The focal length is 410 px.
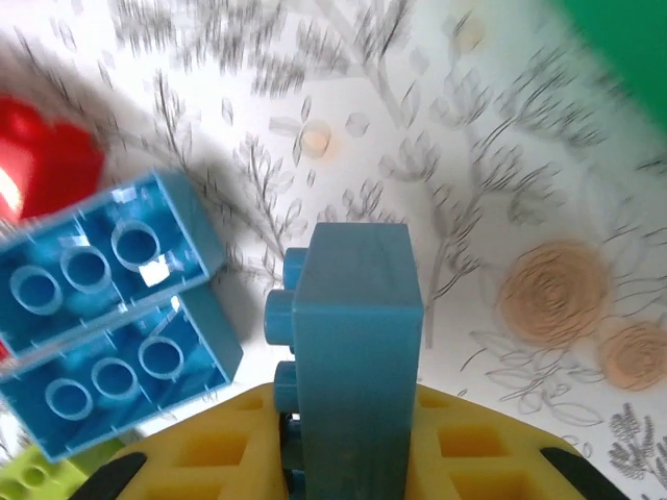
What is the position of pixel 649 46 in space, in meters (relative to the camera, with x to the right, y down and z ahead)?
(0.095, -0.061, 0.122)

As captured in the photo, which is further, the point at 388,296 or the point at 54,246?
the point at 54,246

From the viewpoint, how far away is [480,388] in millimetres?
147

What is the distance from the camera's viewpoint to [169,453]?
2.45 inches

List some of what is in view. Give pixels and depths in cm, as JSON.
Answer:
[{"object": "red brick", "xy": [42, 167], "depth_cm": 9.9}]

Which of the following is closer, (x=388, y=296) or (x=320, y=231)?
(x=388, y=296)

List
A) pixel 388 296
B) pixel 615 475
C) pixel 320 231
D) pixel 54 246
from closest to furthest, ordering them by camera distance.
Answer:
pixel 388 296 → pixel 320 231 → pixel 54 246 → pixel 615 475

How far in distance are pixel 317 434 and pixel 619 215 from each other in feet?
0.41

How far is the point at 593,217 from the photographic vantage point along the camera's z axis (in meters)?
0.13

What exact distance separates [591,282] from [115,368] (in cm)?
15.9

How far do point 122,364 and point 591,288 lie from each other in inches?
6.06

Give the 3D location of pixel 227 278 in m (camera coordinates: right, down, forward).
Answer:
(-0.036, 0.010, 0.136)

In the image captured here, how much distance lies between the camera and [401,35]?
0.394 ft

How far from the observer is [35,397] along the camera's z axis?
0.12 m

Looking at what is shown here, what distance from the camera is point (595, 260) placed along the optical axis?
137 mm

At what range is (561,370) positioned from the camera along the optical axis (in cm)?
14.7

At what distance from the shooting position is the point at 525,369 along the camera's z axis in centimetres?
14.6

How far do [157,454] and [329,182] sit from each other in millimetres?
90
